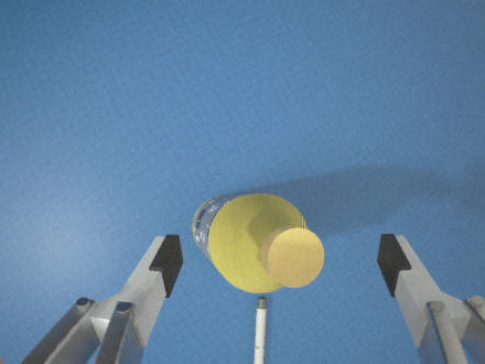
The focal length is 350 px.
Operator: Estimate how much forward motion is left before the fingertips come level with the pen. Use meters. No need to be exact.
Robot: 0.14m
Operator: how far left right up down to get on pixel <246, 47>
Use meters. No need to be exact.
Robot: left 0.04m, then up 0.08m
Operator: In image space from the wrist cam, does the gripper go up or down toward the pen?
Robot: down
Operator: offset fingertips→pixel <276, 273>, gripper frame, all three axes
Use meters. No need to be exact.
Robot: left 0.00m, then down 0.02m, then forward 0.01m
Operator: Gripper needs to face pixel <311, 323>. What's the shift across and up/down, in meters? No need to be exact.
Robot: right 0.04m, then down 0.21m
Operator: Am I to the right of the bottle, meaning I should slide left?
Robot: yes
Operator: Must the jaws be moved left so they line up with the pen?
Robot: yes
